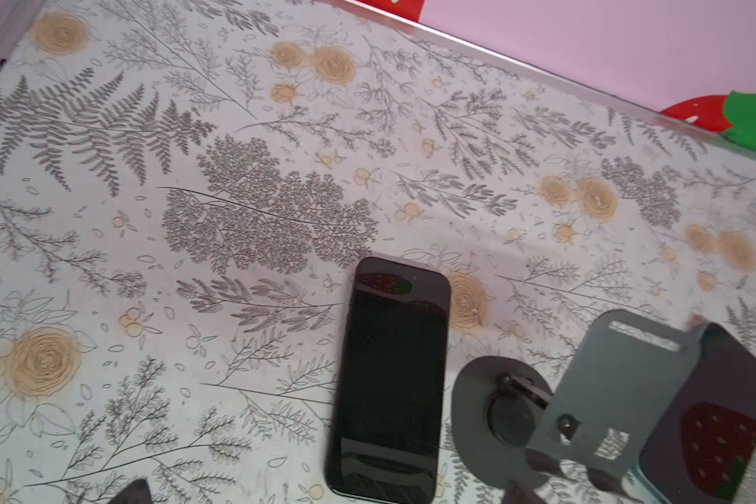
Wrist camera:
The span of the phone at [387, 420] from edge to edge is 70 mm.
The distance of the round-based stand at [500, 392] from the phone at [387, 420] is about 84 mm.
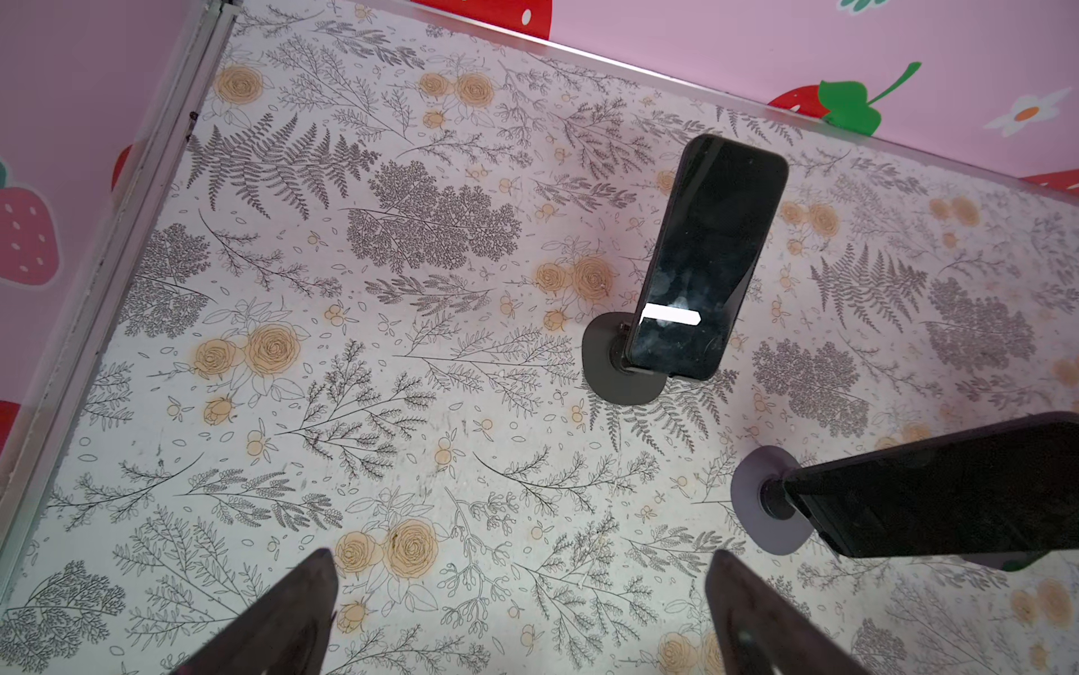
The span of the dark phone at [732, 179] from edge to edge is 70 mm.
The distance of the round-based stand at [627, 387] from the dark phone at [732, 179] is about 167 mm.
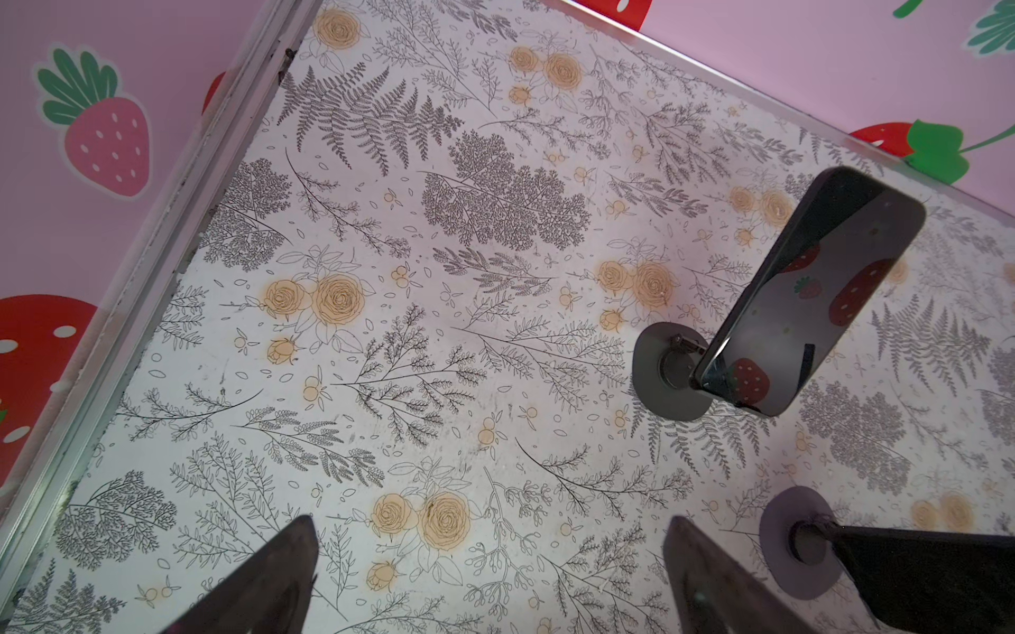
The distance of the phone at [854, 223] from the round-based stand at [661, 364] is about 151 mm.
